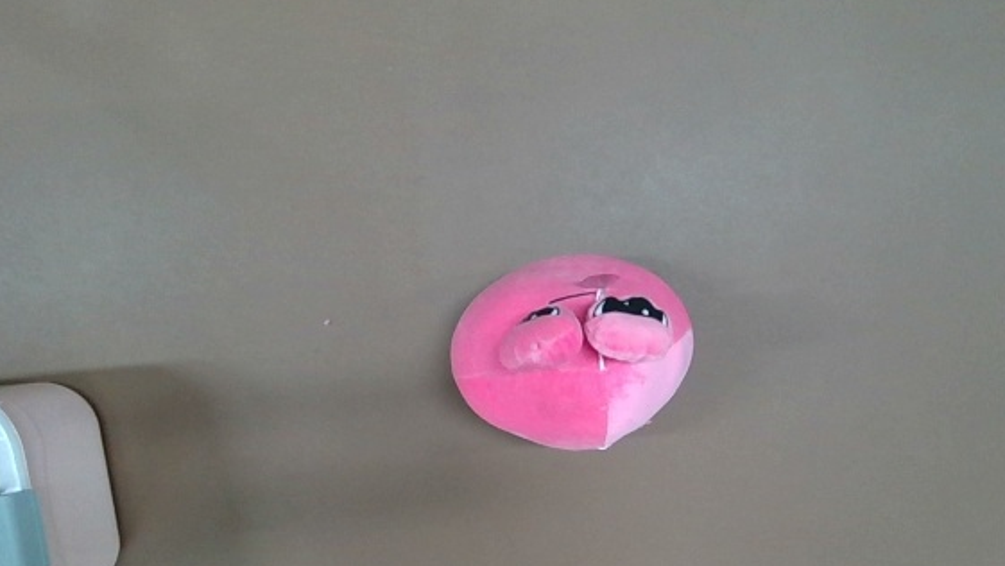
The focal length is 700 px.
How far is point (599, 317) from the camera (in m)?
0.449
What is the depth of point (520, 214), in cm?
60.9
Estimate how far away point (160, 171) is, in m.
0.609
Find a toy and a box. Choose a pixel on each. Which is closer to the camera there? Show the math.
Toy: pixel (572, 350), depth ~ 43.6 cm
Box: pixel (38, 540), depth ~ 51.2 cm
Depths: 43.6 < 51.2
Answer: toy
